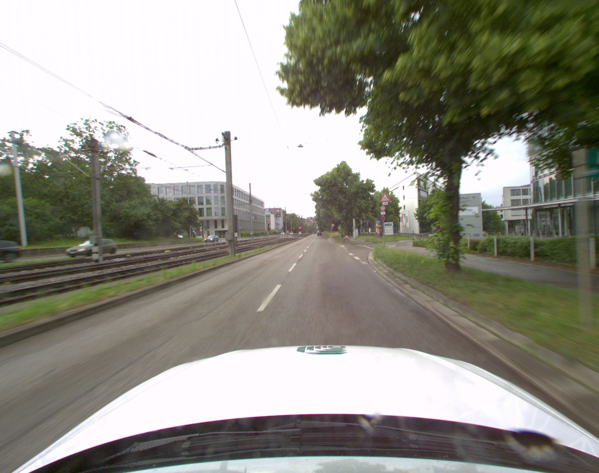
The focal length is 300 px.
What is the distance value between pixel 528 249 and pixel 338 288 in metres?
9.32

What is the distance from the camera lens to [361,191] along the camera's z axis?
36716mm

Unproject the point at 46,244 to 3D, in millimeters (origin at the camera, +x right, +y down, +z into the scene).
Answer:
(-27440, 873, 34389)

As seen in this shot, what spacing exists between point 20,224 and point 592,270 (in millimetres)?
44024

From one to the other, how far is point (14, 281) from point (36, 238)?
3081 cm

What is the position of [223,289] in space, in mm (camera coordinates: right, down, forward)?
(-2083, 1455, 8556)

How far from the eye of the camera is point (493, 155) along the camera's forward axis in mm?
6774

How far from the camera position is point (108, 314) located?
20.3 ft

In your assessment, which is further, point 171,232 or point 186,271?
point 171,232

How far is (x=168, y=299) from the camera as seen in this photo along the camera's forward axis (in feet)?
24.7

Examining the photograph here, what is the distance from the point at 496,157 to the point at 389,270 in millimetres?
5142

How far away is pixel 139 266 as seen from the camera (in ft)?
56.0

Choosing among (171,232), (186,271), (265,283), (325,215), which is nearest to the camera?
(265,283)

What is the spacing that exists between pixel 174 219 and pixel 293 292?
53031 millimetres

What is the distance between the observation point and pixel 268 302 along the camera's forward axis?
22.2ft

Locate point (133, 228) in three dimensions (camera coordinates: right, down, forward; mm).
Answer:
(-23743, -1085, 44712)

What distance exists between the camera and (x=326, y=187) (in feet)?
121

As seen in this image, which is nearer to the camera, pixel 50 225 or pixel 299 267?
pixel 299 267

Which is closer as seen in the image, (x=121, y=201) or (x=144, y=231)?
(x=144, y=231)

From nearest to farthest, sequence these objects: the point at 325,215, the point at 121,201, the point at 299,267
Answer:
the point at 299,267 → the point at 121,201 → the point at 325,215

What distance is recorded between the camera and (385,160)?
9.98 metres

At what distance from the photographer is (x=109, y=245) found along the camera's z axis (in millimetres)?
28725

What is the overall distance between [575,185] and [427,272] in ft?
17.2
